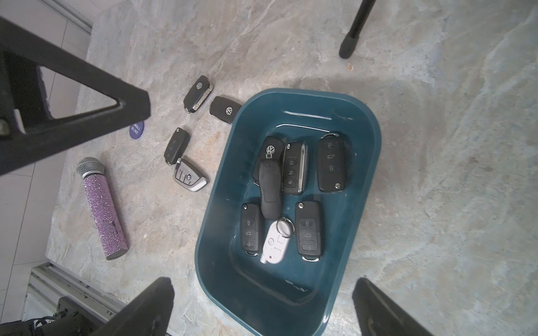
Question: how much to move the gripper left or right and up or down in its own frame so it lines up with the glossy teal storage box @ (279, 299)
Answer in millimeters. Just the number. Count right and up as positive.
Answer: [23, -155]

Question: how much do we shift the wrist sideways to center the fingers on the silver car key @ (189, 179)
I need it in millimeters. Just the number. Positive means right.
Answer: -130

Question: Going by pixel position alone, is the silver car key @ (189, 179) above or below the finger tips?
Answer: above

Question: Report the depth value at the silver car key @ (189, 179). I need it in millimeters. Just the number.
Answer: 337

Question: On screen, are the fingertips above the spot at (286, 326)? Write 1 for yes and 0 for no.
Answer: 1

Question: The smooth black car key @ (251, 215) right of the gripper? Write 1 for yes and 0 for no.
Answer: 0

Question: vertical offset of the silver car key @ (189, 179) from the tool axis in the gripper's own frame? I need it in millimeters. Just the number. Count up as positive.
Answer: -65

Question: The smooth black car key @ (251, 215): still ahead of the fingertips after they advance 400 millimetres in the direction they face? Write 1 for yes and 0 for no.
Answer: 0

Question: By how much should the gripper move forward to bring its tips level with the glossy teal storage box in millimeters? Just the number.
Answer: 93

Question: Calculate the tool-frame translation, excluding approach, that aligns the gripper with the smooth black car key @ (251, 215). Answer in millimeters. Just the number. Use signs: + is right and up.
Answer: [-16, -76]

